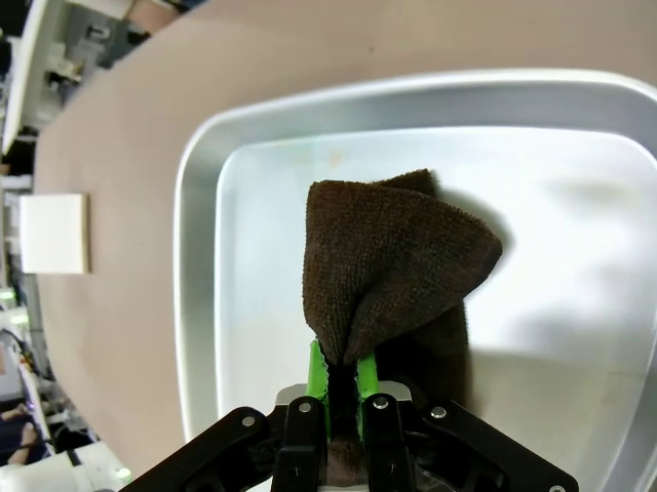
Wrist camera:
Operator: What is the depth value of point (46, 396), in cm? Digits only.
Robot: 178.8
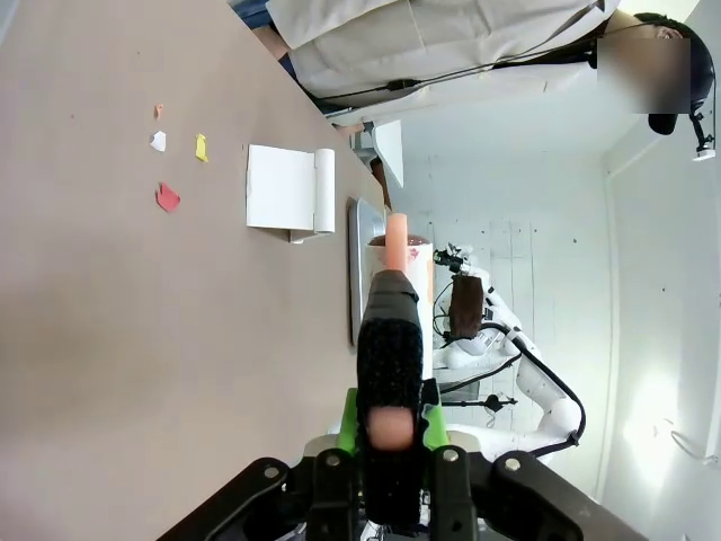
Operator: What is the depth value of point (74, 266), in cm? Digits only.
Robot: 23.2
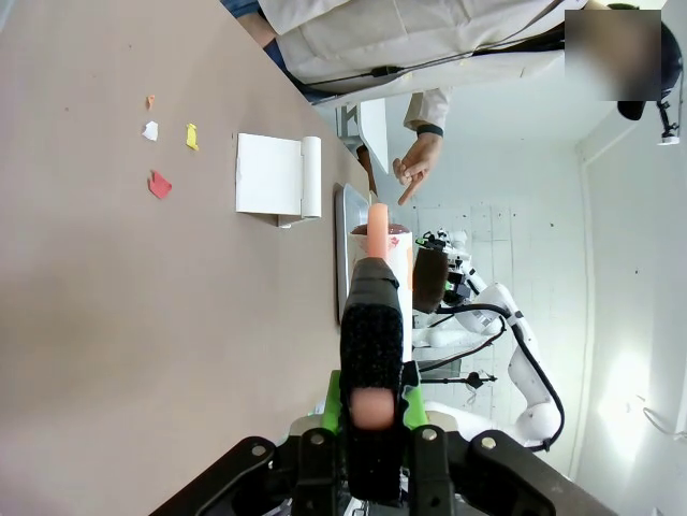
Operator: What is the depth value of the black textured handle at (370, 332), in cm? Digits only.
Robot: 10.4
